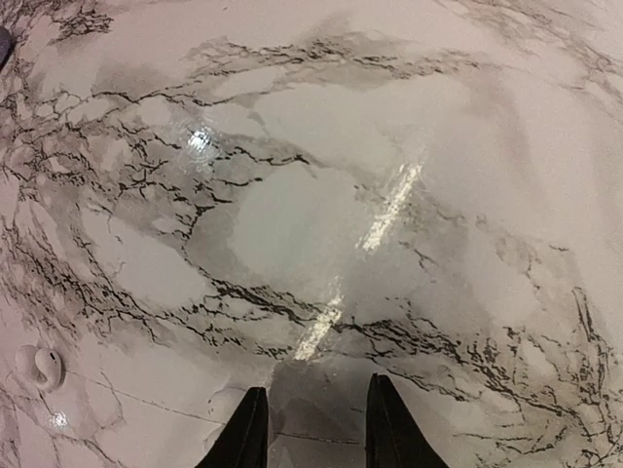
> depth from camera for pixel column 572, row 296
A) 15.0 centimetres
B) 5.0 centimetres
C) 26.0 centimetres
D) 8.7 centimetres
D
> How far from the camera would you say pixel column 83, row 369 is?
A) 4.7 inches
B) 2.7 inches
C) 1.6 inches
A
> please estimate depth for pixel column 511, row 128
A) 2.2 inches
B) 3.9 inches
B
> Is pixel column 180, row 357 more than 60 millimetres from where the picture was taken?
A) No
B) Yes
B
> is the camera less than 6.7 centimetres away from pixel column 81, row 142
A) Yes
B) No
B
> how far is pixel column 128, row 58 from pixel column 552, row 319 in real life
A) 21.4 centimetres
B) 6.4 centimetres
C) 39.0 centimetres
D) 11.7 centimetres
A
